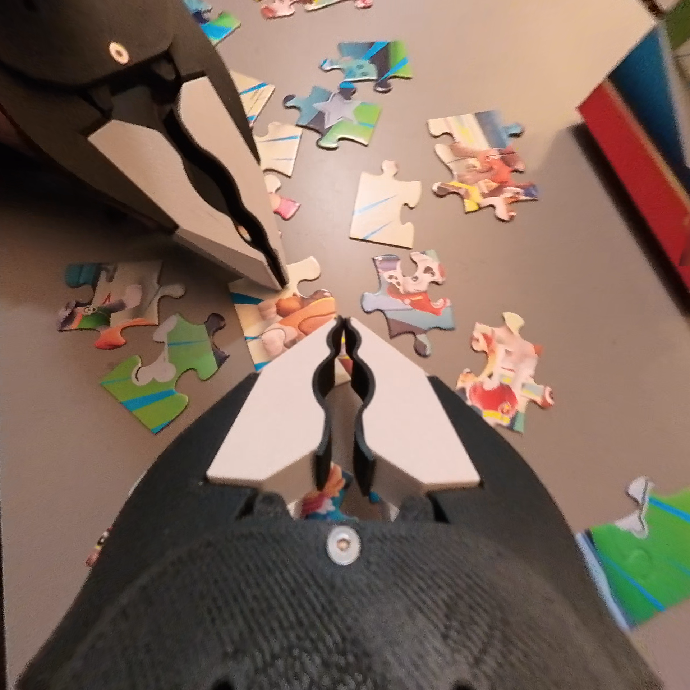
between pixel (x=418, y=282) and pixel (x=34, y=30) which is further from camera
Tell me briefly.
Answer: Of pixel (x=418, y=282) and pixel (x=34, y=30), the one with the larger depth is pixel (x=418, y=282).
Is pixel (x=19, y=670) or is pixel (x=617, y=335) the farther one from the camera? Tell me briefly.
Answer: Of pixel (x=19, y=670) and pixel (x=617, y=335), the camera is farther from pixel (x=617, y=335).
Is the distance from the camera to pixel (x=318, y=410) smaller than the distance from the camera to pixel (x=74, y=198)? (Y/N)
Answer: Y
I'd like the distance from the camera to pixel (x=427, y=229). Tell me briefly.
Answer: The distance between the lens and pixel (x=427, y=229) is 206 millimetres.
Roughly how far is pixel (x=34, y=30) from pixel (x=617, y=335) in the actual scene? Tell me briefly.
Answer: Straight-line distance, pixel (x=34, y=30) to pixel (x=617, y=335): 312 millimetres.
